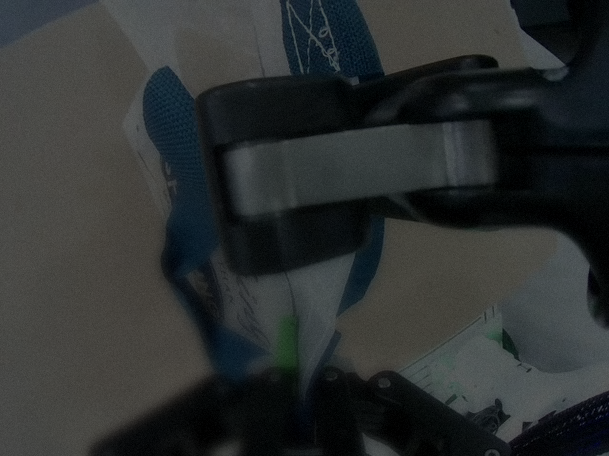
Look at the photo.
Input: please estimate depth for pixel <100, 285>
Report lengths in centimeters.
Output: 33
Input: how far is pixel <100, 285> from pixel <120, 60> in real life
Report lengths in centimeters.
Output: 24
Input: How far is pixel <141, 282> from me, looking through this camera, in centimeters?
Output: 34
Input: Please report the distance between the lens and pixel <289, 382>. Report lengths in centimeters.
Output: 10
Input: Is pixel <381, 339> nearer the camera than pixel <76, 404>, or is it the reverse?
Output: pixel <76, 404>
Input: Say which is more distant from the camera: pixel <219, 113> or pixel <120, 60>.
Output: pixel <120, 60>
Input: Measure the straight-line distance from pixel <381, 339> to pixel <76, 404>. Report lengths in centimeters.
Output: 42
